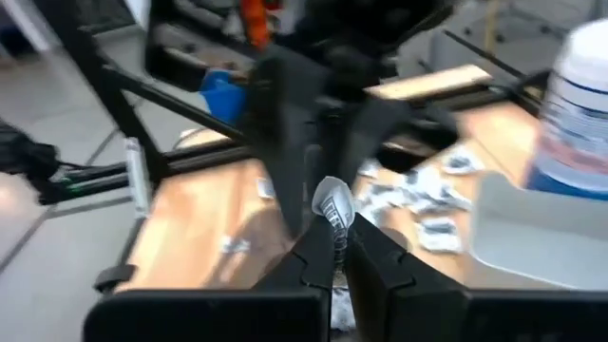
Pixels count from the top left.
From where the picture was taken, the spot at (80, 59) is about 48 cm away.
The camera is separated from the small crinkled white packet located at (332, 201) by 10 cm.
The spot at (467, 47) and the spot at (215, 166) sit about 293 cm from each other.
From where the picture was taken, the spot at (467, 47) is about 277 cm away.
